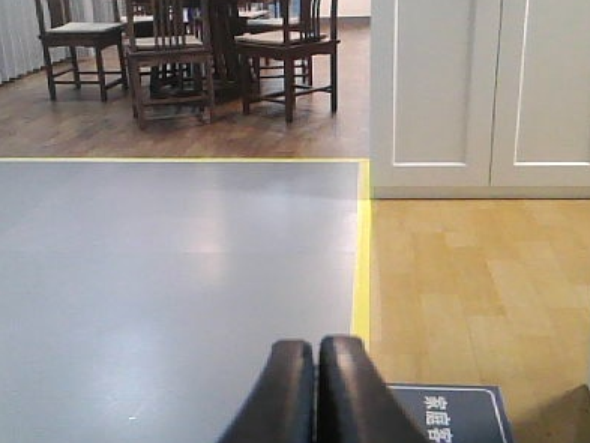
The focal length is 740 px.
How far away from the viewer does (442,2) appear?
2.664 m

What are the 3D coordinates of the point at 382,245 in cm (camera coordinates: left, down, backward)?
(-29.4, 8.3, -249.8)

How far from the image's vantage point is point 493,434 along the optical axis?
5.128 feet

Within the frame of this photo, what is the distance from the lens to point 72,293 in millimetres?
2292

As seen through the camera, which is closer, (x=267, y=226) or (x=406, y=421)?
(x=406, y=421)

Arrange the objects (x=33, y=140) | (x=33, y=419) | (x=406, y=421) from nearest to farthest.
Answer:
(x=406, y=421)
(x=33, y=419)
(x=33, y=140)

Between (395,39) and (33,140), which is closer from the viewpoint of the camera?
(395,39)

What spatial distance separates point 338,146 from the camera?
3544 millimetres

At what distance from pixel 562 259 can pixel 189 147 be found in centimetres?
199.6

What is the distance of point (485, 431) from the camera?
1575mm

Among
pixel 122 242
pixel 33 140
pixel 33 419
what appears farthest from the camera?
pixel 33 140

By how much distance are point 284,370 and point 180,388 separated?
1.699 meters

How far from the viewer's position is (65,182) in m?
3.318

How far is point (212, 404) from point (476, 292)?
87.0 cm

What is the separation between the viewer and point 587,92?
2.720 meters

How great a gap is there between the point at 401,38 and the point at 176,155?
135.9 cm

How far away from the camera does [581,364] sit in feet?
5.900

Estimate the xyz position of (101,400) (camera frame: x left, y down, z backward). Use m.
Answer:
(0.441, 0.408, -1.716)

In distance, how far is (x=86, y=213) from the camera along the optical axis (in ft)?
9.485

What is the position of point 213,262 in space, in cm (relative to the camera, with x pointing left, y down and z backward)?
(26.0, 13.2, -238.9)

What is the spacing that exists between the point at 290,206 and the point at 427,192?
53.9 centimetres

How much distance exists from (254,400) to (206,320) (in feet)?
6.514

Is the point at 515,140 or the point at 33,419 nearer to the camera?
the point at 33,419
